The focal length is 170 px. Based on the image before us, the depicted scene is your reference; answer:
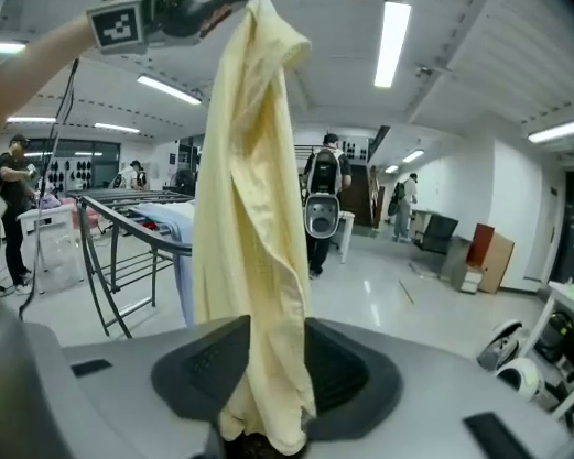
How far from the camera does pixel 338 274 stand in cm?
208.9

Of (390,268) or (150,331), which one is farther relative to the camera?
(390,268)

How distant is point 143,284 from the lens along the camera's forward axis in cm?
129.6

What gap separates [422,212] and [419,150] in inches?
63.81

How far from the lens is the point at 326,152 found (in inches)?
63.66

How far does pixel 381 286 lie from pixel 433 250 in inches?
50.66

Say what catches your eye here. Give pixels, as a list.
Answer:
- garment (249, 227)

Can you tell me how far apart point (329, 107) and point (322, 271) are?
127.58 inches

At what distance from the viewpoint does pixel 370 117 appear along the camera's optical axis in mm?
2801

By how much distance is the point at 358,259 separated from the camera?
2735 mm

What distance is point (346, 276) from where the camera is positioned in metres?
2.043

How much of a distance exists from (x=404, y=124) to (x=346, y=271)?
3.090m

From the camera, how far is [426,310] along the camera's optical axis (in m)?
1.342

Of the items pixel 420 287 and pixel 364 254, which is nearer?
pixel 420 287

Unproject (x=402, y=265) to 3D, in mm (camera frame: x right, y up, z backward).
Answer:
(2064, -626, -2595)

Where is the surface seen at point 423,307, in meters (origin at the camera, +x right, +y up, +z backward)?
(1.481, -0.820, -1.397)

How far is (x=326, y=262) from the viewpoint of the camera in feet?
8.109

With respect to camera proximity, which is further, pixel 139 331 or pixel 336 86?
pixel 336 86
